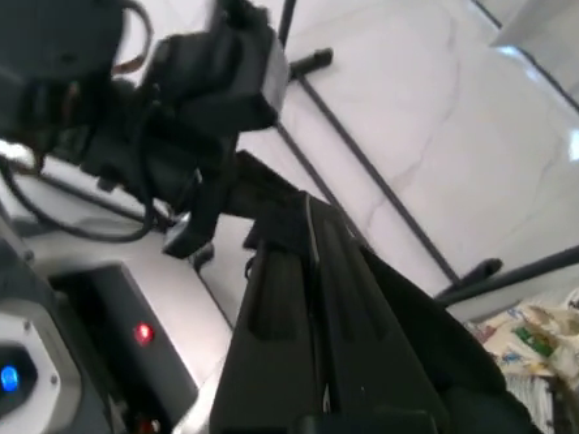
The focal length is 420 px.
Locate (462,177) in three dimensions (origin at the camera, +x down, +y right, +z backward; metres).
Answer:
(-0.107, 0.472, -1.182)

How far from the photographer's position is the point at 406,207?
3.650ft

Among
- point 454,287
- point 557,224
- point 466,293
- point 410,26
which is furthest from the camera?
point 410,26

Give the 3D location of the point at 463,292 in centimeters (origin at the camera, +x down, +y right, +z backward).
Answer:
(15.9, 36.5, -90.4)

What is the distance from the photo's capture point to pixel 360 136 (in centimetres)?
116.9

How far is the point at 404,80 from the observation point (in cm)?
127.1

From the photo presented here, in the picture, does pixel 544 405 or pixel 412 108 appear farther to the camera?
pixel 412 108

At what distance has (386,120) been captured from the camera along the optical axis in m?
1.205

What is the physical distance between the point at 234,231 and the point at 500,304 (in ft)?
1.939

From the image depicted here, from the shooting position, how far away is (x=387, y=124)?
1.200 metres

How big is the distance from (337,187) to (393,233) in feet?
0.602

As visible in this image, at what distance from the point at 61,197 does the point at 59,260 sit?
1.108 feet

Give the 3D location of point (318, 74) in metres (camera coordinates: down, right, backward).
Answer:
(-0.407, 0.083, -1.218)

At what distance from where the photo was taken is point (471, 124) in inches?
49.48

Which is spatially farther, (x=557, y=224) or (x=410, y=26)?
(x=410, y=26)

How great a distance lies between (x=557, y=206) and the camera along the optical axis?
1.207 m

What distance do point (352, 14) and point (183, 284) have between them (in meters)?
1.049

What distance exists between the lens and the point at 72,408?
15.56 inches

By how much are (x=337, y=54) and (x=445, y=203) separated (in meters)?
0.537

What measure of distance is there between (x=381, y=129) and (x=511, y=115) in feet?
1.408

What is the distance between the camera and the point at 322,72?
1225 millimetres

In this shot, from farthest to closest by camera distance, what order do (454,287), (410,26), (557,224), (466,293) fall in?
(410,26)
(557,224)
(454,287)
(466,293)

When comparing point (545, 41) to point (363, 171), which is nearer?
point (363, 171)
